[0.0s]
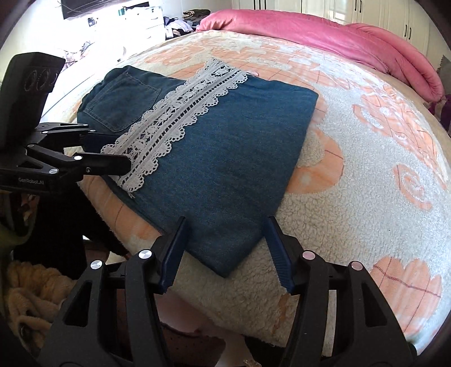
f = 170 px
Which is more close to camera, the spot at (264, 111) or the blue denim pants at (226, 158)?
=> The blue denim pants at (226, 158)
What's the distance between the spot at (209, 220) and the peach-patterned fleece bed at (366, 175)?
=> 15.0 centimetres
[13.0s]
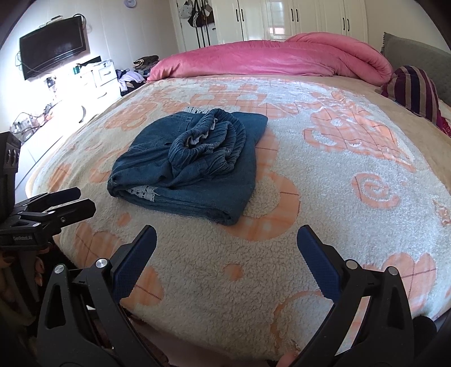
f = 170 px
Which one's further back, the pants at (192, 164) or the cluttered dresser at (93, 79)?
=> The cluttered dresser
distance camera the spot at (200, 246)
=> 15.3 centimetres
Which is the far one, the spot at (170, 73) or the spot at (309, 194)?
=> The spot at (170, 73)
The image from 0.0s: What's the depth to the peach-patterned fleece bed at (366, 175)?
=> 12.6 centimetres
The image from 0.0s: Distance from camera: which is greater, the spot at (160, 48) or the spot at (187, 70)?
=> The spot at (160, 48)
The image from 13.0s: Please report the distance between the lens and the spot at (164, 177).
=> 17.3 centimetres
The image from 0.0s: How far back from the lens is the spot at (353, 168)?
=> 13.2 centimetres
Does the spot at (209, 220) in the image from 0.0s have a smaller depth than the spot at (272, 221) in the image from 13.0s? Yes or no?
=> Yes
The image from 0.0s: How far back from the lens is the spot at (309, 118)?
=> 16.4 centimetres
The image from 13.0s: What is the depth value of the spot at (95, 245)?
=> 16.6 centimetres
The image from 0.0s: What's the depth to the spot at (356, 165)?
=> 13.4 centimetres
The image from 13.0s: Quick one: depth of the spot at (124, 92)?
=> 141.9 centimetres
